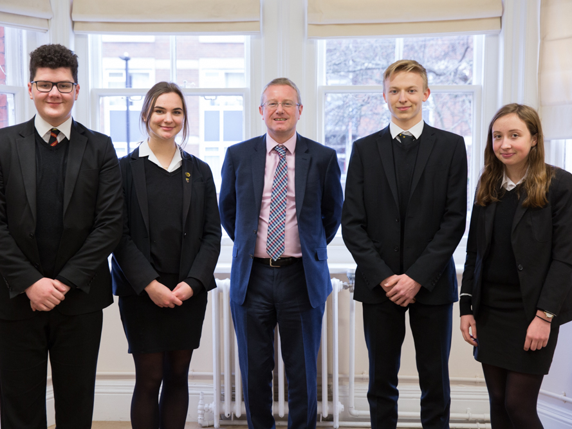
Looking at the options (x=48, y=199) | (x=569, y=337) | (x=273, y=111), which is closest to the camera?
(x=48, y=199)

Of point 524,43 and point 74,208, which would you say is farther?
point 524,43

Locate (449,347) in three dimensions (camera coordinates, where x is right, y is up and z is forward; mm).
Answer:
(671, -547, 1933)

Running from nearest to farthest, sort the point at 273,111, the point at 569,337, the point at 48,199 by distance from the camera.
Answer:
the point at 48,199, the point at 273,111, the point at 569,337

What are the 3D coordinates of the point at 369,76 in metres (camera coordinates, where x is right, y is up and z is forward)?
(0.52, 0.87, 2.94)

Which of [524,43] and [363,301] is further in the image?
[524,43]

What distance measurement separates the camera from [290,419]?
2175 mm

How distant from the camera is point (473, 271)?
190 cm

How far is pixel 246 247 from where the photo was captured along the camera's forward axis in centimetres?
210

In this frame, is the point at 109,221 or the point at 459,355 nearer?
the point at 109,221

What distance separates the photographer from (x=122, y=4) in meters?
2.70

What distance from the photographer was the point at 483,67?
2.86 m

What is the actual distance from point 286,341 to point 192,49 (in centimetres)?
190

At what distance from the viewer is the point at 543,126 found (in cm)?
265

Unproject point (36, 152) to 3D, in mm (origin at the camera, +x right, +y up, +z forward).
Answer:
(-943, 233, 1741)

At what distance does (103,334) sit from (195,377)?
62cm

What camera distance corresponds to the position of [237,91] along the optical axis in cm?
291

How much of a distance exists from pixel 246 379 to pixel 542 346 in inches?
48.6

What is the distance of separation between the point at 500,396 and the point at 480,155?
5.08 ft

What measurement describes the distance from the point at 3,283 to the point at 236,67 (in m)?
1.86

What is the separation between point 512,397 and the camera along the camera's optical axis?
1742mm

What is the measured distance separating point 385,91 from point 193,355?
190cm

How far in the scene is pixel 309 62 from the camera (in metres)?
2.86
